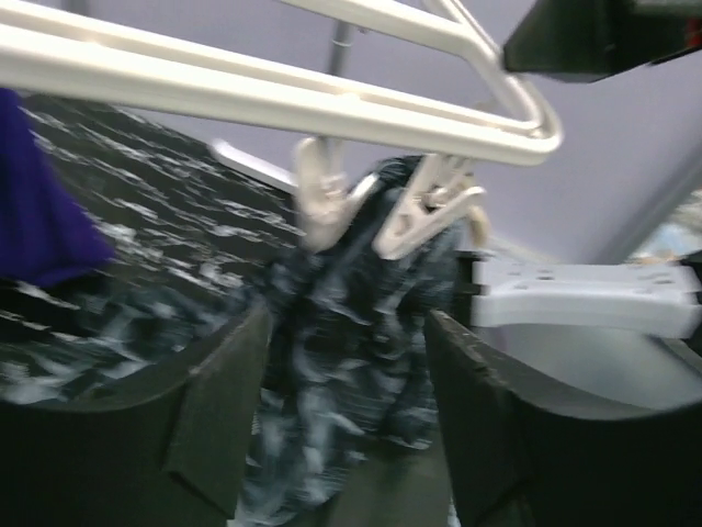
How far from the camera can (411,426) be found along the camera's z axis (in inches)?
17.97

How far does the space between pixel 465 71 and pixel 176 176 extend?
0.467 meters

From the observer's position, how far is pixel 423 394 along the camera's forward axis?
468 mm

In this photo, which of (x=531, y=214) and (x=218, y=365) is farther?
(x=531, y=214)

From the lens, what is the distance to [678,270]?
40.2 centimetres

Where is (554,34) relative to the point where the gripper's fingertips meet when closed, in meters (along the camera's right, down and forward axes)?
(0.108, -0.141, 0.072)

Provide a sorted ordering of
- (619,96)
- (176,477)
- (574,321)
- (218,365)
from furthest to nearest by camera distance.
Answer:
1. (619,96)
2. (574,321)
3. (218,365)
4. (176,477)

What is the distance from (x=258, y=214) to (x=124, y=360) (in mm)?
306

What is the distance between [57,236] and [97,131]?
1.160 ft

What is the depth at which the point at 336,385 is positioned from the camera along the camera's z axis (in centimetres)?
40.9

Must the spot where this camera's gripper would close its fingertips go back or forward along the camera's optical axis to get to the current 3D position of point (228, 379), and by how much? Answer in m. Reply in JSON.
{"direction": "back", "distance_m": 0.048}

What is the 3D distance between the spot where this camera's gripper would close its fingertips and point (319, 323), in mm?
236

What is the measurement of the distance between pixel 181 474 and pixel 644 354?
74.1 cm

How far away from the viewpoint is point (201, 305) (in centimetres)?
45.4

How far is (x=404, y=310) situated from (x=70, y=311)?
37.2cm

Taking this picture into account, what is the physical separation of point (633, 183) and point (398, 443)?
20.14 inches

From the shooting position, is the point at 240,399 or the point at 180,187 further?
the point at 180,187

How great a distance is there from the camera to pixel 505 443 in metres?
0.067

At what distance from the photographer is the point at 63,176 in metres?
0.622

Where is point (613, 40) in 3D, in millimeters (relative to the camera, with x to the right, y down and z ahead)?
(147, -128, 238)

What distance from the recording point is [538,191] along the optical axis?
26.96 inches

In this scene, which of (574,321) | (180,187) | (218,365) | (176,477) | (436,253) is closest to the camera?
(176,477)

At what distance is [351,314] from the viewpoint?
0.377 meters

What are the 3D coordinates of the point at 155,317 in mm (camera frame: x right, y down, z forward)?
(-209, 53, 450)

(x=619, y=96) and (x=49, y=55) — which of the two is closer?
(x=49, y=55)

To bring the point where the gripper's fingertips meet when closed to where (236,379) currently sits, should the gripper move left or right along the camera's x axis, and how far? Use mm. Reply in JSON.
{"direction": "left", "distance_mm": 27}

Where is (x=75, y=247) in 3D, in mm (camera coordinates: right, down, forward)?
(-314, -23, 479)
